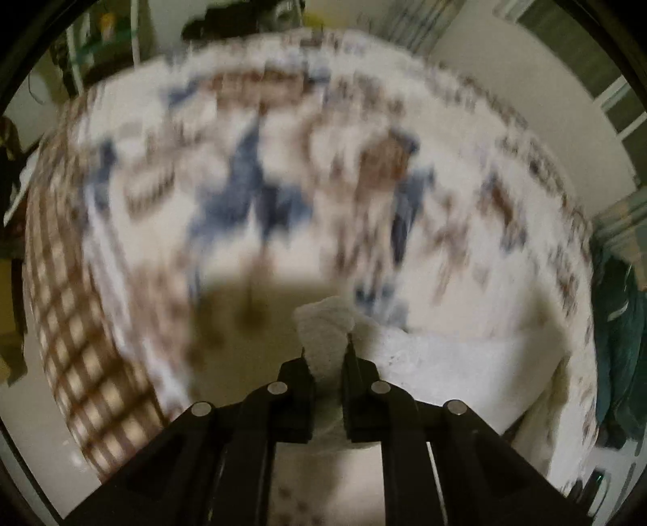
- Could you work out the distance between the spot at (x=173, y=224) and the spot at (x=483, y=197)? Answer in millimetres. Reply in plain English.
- Around 427 millimeters, point to point.
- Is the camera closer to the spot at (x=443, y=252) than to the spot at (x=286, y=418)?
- no
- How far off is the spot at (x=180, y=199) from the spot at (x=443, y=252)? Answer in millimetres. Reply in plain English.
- Somewhere around 276 millimeters.
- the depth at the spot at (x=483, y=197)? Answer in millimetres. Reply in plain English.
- It's roughly 338 millimeters from the lens.
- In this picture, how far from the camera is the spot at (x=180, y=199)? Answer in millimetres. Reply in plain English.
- Looks like 184 millimeters.
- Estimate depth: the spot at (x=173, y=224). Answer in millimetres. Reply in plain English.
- It's about 176 millimeters away.
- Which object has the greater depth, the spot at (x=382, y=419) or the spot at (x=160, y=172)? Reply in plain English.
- The spot at (x=160, y=172) sits farther back.
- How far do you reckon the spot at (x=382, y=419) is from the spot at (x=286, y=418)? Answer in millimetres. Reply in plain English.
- It comes to 30 millimeters.
